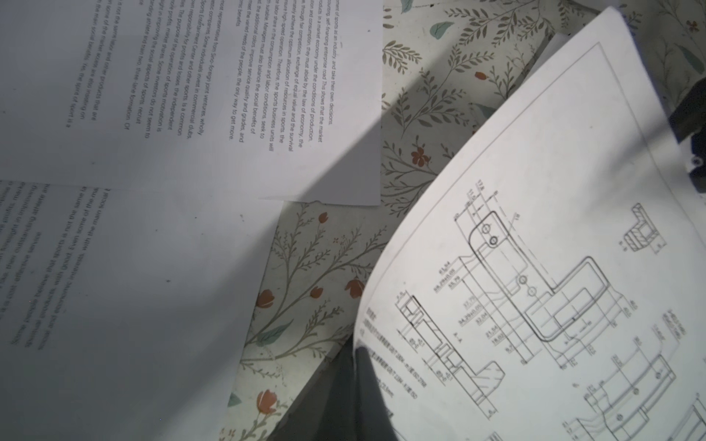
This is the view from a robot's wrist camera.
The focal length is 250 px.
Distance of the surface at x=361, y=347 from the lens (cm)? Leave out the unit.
9.1
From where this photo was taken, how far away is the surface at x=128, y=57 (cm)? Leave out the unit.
16.3
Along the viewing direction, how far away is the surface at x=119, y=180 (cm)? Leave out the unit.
15.0
